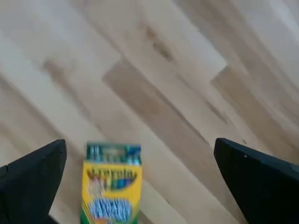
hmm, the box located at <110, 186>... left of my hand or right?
Left
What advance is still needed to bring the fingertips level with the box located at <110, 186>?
10.1 cm
